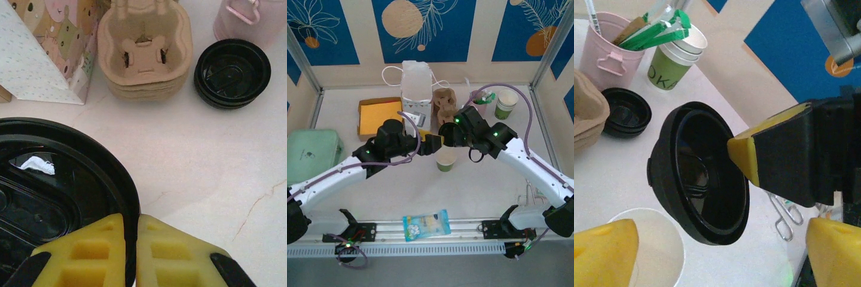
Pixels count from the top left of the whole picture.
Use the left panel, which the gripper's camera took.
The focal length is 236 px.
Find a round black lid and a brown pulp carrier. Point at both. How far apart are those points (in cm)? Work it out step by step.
Round black lid: at (27, 197), depth ≈ 10.8 cm
Brown pulp carrier: at (143, 51), depth ≈ 30.7 cm
Difference in the image plane ≈ 16.1 cm
Depth difference = 30.7 − 10.8 = 19.9 cm
Distance = √(difference in the image plane² + depth difference²) = √(16.1² + 19.9²) = 25.6 cm
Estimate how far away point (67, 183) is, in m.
0.108
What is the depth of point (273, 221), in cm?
29.1
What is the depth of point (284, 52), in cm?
33.5
